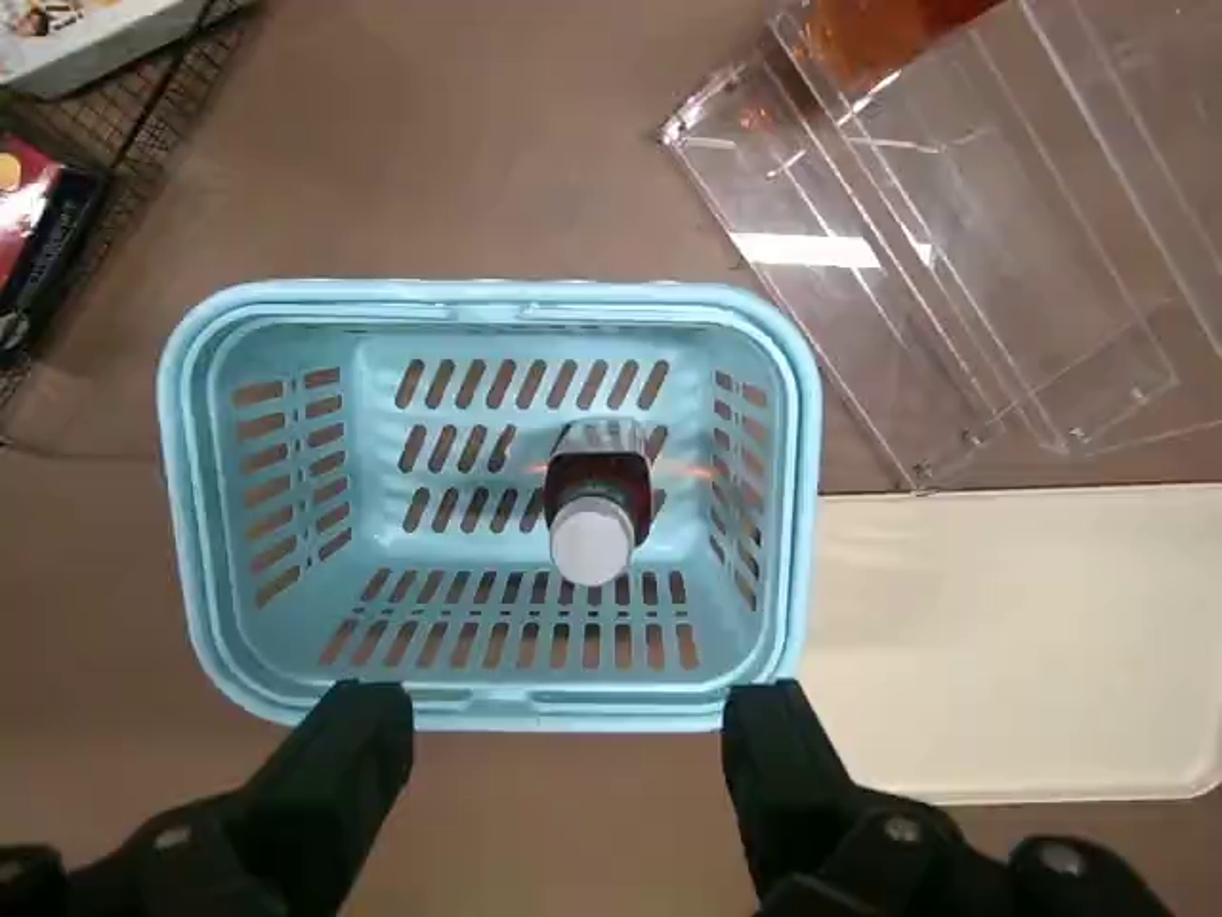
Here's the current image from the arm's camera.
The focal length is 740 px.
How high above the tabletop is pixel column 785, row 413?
17 centimetres.
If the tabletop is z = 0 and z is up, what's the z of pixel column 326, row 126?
0 centimetres.
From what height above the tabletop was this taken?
53 centimetres.
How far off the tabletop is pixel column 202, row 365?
17 centimetres.
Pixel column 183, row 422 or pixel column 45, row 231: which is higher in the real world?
Pixel column 183, row 422.
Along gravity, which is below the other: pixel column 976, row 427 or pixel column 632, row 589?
Pixel column 976, row 427.
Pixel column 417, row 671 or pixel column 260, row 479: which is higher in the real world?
Pixel column 417, row 671.
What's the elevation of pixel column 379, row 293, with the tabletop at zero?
18 centimetres.
